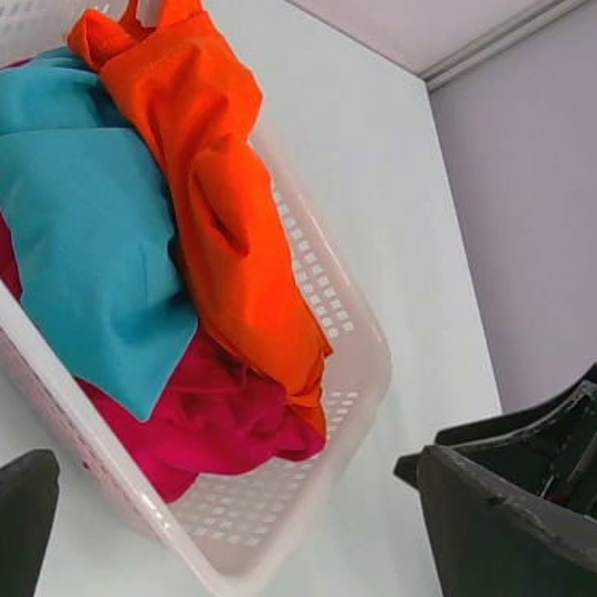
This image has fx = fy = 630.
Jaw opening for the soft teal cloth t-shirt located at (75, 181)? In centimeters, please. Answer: 8.2 cm
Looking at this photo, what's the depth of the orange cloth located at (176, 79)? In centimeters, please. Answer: 32.8 cm
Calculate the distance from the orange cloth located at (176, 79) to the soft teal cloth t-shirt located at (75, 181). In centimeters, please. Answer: 8.2 cm
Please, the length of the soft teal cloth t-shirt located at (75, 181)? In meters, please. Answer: 0.197 m
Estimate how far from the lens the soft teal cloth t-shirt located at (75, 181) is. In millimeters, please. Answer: 301 mm
